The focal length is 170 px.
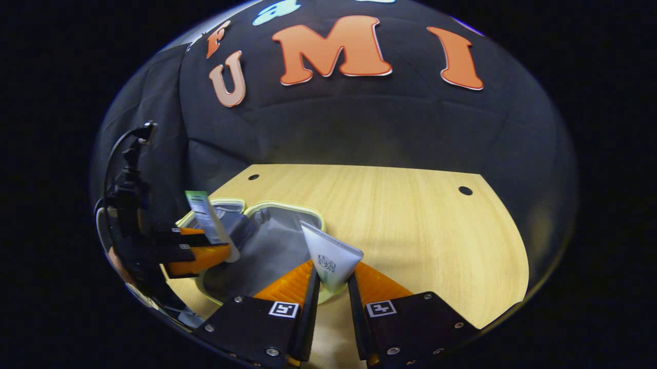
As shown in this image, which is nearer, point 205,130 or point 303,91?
point 303,91

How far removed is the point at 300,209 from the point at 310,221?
0.115 ft

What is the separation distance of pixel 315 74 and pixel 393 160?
16.64 inches

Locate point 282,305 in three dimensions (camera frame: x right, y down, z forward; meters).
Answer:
(-0.025, 0.069, 0.064)

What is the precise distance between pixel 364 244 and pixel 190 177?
3.707 ft

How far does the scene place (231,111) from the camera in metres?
0.562

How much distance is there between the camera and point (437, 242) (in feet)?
0.946

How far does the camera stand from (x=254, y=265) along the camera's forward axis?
0.925 feet

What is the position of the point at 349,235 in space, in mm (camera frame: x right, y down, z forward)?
(43, 115, 351)

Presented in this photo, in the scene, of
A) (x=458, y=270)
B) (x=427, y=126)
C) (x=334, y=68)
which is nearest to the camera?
(x=458, y=270)

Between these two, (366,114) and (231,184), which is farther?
(231,184)

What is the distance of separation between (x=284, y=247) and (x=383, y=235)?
0.715ft

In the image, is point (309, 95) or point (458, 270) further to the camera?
point (309, 95)

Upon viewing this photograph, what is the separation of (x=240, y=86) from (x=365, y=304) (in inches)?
30.21

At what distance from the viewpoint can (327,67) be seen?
360 mm

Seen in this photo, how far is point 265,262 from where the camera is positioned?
0.291 metres

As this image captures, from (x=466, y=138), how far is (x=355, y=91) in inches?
15.49

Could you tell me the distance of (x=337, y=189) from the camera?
0.504 metres

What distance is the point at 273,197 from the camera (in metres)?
0.514

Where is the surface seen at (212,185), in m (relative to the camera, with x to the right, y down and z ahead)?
(-0.708, -0.031, 0.802)

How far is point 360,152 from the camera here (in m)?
0.564

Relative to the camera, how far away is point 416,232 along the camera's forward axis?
0.325m

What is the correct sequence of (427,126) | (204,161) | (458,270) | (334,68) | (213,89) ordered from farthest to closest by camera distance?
(204,161), (213,89), (427,126), (334,68), (458,270)
